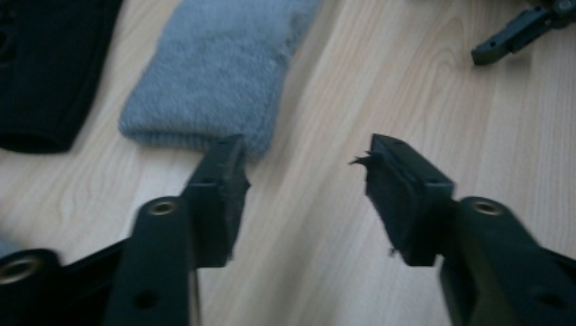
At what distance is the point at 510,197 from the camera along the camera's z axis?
0.163 meters

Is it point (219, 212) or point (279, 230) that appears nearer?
point (219, 212)

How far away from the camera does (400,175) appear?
0.086m

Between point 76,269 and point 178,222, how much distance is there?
0.074 feet

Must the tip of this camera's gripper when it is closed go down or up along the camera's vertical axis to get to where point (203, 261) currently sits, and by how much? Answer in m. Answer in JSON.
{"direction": "down", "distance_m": 0.026}

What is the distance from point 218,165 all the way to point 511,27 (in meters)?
0.200

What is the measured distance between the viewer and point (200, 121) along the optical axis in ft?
0.505

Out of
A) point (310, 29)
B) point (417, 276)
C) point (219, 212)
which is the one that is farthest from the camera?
point (310, 29)

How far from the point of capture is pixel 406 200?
8.1 cm

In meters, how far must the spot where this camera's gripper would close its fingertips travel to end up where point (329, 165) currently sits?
0.059

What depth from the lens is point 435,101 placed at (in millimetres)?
191

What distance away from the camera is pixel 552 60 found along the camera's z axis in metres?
0.209

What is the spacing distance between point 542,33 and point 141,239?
24.0 cm

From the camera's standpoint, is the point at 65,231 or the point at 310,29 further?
the point at 310,29

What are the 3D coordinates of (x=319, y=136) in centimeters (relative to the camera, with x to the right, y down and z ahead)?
(1.9, -1.6, 17.7)

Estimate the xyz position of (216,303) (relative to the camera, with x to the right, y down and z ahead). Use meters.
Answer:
(-0.033, 0.065, 0.137)

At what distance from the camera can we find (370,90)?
19.4cm

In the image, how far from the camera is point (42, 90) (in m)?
0.164

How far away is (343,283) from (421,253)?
0.226ft

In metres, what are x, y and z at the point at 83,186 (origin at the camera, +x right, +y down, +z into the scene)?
(-0.112, 0.013, 0.160)

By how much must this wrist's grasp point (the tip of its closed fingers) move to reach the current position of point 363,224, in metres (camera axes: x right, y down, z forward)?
(0.029, 0.030, 0.042)

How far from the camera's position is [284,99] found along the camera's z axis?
0.189 meters

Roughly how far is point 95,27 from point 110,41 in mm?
12

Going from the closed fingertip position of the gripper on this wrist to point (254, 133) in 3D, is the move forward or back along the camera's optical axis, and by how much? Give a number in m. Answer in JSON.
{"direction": "forward", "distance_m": 0.043}

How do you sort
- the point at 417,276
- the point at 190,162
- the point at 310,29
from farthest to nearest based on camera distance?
the point at 310,29 > the point at 190,162 > the point at 417,276

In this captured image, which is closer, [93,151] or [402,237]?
[402,237]

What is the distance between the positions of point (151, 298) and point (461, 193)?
6.45 inches
